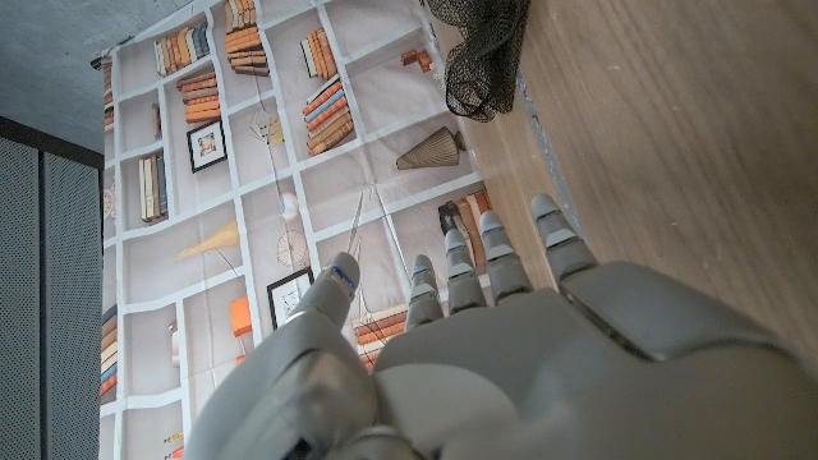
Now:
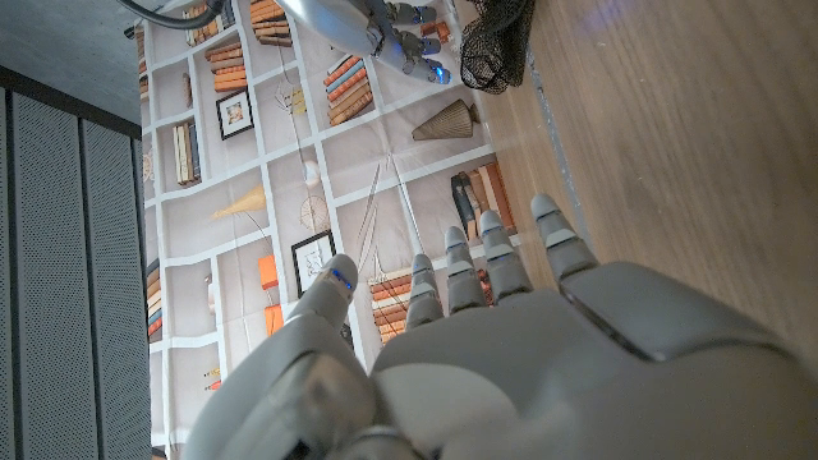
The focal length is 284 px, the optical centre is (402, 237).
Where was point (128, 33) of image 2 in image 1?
[94, 64]
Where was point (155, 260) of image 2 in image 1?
[112, 306]
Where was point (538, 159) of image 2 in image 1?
[534, 190]
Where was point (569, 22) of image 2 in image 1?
[570, 44]
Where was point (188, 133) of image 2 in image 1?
[155, 166]
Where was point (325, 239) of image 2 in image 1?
[304, 277]
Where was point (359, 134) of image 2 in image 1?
[341, 164]
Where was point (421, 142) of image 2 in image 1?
[405, 171]
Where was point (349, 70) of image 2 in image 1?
[329, 99]
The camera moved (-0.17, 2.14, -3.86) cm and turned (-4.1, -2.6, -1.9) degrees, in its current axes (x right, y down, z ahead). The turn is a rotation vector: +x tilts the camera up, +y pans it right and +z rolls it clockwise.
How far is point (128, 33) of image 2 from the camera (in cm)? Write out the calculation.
In image 1: (94, 64)
Lens distortion: small, but non-square pixels can throw off triangulation
Depth by eye ~ 87.7 cm
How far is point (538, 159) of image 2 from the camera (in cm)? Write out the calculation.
In image 1: (534, 190)
Lens distortion: small
With the camera's turn undone = (534, 190) rotated by (4.1, 2.6, 1.9) degrees = (554, 172)
Parallax in x = 554 - 538 = 16 px
Pixels from centre = 554 - 402 = 152 px
Depth = (focal length * move right - pixels from centre * move ahead) / parallax = (284 * (-0.17) - 152 * (-3.86)) / 16 = (-48.28 - (-586.72)) / 16 = 538.44 / 16 = 33.7 cm
